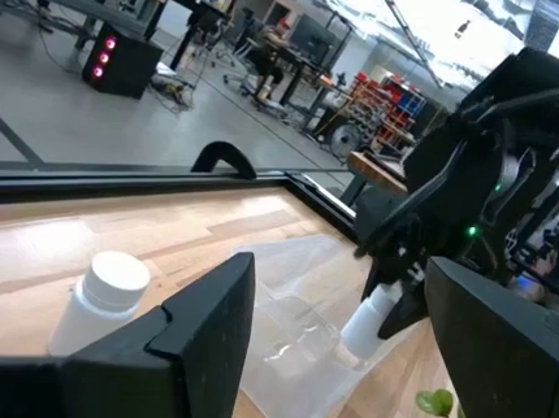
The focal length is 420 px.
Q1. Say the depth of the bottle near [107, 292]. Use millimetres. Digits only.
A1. 248

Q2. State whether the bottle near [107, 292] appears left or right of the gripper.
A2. left

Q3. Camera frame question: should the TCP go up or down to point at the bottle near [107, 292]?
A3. down

